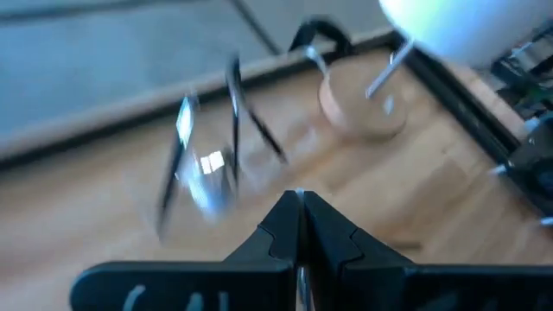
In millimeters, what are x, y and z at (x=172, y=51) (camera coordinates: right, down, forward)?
(-555, -560, 1458)

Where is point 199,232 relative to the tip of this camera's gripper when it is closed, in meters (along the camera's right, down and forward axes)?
(-0.093, 0.059, 0.182)

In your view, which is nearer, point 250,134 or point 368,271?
point 368,271

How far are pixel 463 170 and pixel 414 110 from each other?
0.127m

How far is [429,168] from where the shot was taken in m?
0.432

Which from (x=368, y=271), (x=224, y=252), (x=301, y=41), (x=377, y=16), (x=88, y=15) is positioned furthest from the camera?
(x=377, y=16)

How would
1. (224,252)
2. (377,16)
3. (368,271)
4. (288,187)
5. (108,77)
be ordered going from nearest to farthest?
(368,271) → (224,252) → (288,187) → (108,77) → (377,16)

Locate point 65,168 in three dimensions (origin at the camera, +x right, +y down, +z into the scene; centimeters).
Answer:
(-21.6, 1.1, 28.1)

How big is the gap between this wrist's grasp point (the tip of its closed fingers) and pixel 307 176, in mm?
253

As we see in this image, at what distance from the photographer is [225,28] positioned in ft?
5.421

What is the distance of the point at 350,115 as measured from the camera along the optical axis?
1.276ft

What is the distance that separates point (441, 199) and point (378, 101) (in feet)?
0.565

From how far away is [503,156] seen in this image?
1.583ft

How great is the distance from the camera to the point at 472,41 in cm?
25.9

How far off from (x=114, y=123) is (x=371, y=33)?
1.514 ft

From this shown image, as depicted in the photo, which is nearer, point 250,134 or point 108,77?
point 250,134

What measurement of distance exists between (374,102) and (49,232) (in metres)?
0.415

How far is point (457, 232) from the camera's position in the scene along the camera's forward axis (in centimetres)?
39.0

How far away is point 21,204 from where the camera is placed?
0.843 ft

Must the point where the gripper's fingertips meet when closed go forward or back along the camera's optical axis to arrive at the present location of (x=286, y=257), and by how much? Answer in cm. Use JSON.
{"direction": "back", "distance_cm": 5.1}

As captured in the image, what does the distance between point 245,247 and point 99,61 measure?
1.577m

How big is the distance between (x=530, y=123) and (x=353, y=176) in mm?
435

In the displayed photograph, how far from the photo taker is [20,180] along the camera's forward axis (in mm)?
265

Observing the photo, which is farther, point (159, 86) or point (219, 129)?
point (159, 86)

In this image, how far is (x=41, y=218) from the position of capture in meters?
0.257

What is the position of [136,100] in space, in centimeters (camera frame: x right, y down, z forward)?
(-16.9, -6.9, 33.2)

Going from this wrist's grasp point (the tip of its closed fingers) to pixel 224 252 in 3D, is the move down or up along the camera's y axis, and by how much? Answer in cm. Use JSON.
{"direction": "down", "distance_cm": 7.9}
